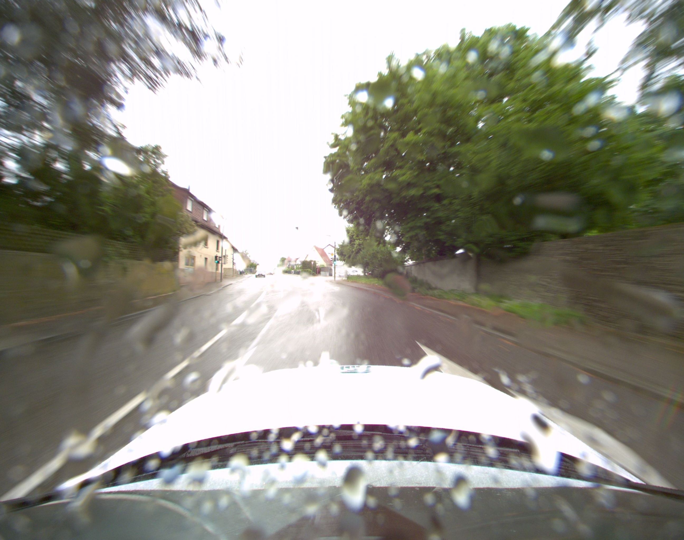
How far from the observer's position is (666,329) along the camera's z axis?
4.96 metres

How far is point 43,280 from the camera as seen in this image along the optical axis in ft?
26.4

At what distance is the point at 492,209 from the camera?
873cm

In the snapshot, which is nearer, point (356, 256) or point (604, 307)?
point (604, 307)

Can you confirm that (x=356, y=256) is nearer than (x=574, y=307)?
No

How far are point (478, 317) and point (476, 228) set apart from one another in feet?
12.9

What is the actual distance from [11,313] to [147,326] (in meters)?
3.66

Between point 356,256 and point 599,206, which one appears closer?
point 599,206

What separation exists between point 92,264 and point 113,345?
7145mm

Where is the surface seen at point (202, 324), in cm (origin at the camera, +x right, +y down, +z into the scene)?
(-421, 160, 746)

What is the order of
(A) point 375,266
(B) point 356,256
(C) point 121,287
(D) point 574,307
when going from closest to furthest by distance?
(D) point 574,307 < (C) point 121,287 < (A) point 375,266 < (B) point 356,256

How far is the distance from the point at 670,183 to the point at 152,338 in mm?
24790

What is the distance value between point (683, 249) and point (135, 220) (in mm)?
17735

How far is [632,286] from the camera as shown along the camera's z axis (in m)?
5.63

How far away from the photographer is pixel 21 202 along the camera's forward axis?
25.1 feet

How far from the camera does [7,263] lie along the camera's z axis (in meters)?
7.05

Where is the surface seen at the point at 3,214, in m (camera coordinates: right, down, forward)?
(-10.40, -1.62, 7.74)

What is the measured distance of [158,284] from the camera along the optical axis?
49.7 feet

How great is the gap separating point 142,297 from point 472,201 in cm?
1622

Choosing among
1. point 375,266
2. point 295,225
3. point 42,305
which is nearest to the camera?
point 42,305

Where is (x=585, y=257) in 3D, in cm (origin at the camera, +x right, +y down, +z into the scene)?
(632, -29, 677)

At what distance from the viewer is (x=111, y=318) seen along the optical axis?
805cm

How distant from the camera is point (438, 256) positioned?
1707cm
